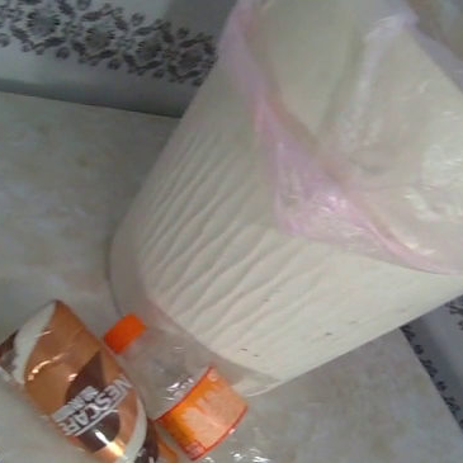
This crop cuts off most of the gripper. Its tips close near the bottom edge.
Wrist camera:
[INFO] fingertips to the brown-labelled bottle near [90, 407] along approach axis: 16.7 cm
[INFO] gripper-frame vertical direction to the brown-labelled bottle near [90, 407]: down
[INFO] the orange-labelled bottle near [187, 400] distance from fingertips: 26.5 cm
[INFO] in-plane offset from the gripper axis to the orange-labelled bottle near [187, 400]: 3.9 cm to the left / 15.9 cm down
